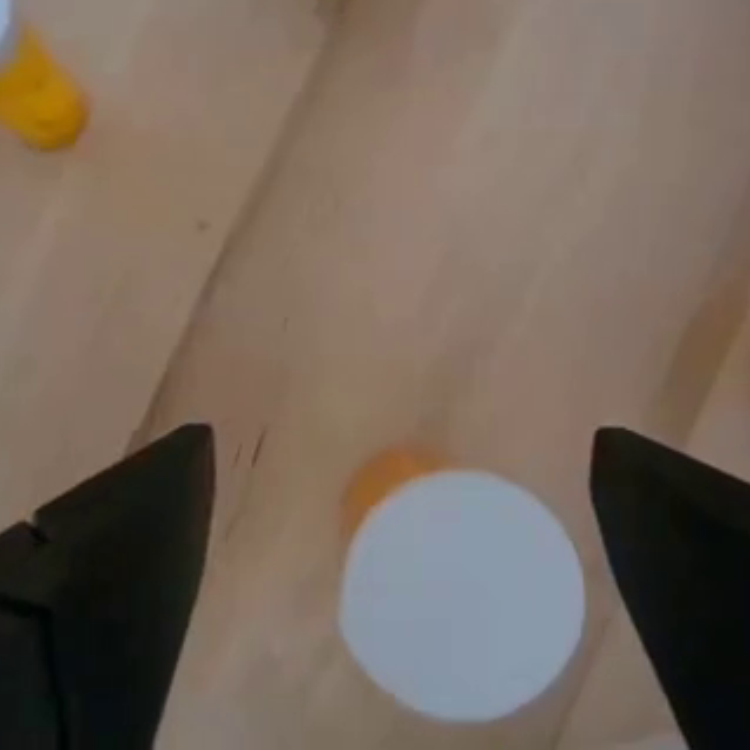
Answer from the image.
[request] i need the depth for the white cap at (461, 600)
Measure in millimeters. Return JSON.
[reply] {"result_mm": 143}
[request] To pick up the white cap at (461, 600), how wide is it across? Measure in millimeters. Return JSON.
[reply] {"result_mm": 46}
